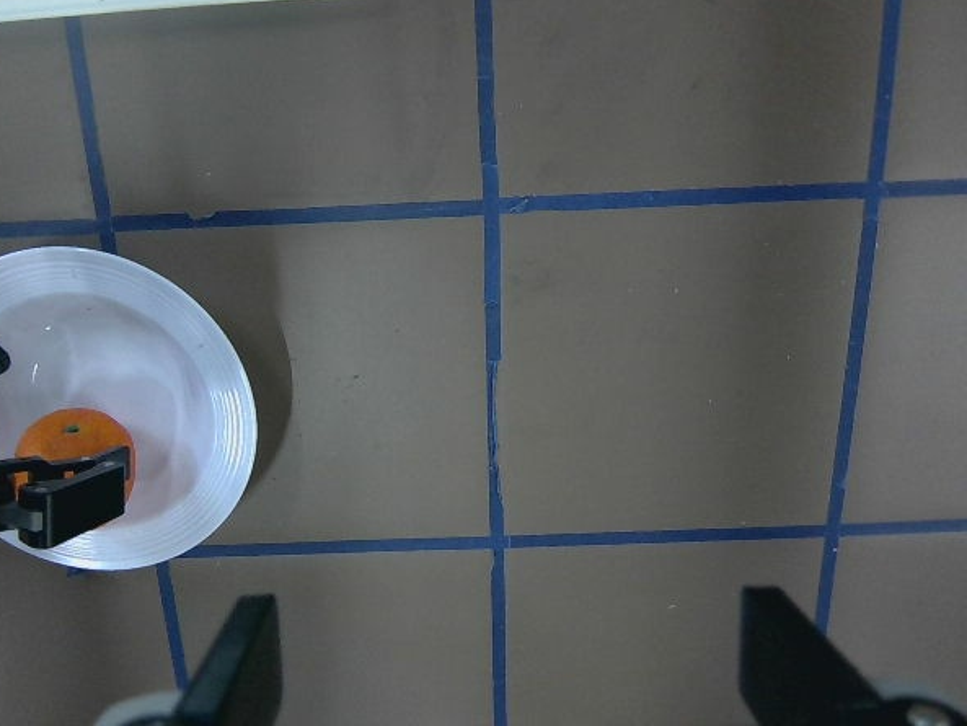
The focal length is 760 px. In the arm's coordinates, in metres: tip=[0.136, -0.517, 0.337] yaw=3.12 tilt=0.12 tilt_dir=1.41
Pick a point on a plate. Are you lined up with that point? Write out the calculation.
Plate: at (98, 333)
Spot straight below the gripper: (475, 305)
Error right in the picture ≈ -0.244 m
Error up in the picture ≈ -0.010 m
Picture right, in the arm's axes = (cos(yaw), sin(yaw)) = (cos(3.12), sin(3.12)) = (-1.000, 0.022)
Picture up, in the arm's axes = (-sin(yaw), cos(yaw)) = (-0.022, -1.000)
Move = error right * picture right + error up * picture up = -0.244 * (-1.000, 0.022) + (-0.010) * (-0.022, -1.000) = (0.244, 0.005) m
Goal = tip + move = (0.136, -0.517) + (0.244, 0.005) = (0.380, -0.512) m
Length of the move = sqrt(0.244^2 + 0.005^2) = 0.244 m
Lined up (within 0.02 m)? 0.244 >= 0.02, so no
